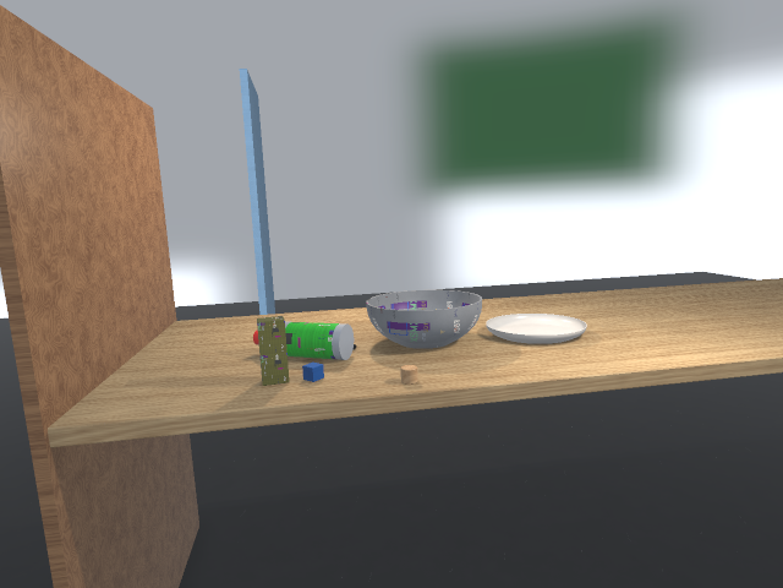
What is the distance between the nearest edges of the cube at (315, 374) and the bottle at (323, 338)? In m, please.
0.07

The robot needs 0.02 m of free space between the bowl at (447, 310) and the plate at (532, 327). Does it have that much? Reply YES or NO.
YES

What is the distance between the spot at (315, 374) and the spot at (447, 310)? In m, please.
0.28

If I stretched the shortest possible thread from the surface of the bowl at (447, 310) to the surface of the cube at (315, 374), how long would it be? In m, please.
0.17

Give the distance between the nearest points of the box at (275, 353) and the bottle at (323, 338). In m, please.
0.09

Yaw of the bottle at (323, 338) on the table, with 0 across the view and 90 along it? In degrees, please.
19

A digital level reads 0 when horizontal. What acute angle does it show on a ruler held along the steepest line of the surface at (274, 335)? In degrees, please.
90

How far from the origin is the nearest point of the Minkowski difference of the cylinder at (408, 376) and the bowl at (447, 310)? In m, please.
0.13

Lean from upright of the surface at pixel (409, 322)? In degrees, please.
12

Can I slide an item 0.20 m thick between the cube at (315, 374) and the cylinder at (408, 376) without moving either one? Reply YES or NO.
NO

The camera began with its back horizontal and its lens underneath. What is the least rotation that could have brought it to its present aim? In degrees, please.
81

